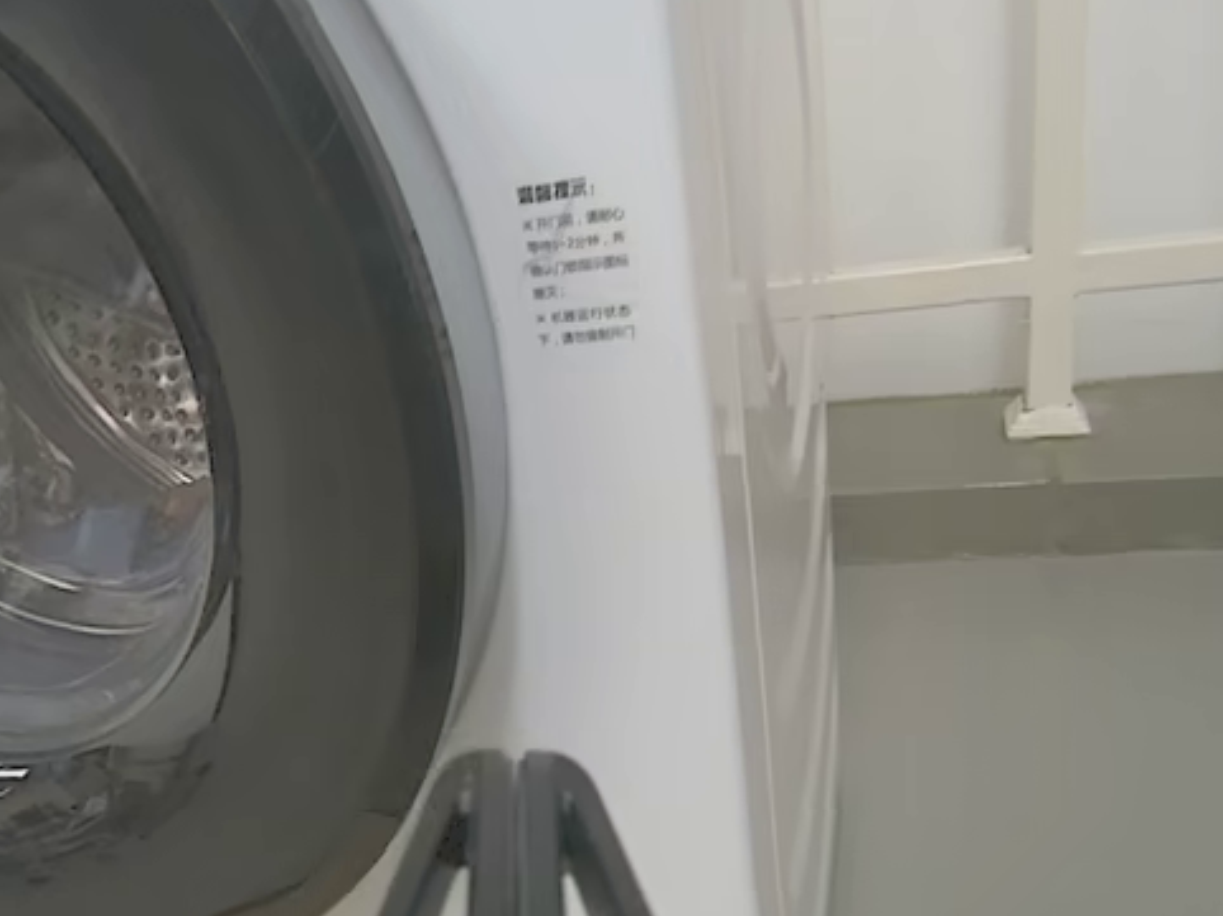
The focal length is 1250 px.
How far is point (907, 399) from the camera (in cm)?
112.9
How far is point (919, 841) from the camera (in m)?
0.783
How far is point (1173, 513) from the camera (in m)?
1.044
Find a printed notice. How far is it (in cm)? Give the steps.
Location: (572, 222)
Endpoints: (569, 176), (587, 347)
Size in the image = √((587 - 569)² + (347 - 176)²) = 172 px
Actual size ≈ 4.6 cm
Distance = focal length · actual size / size in the image = 1250 · 4.6 / 172 = 33.4 cm
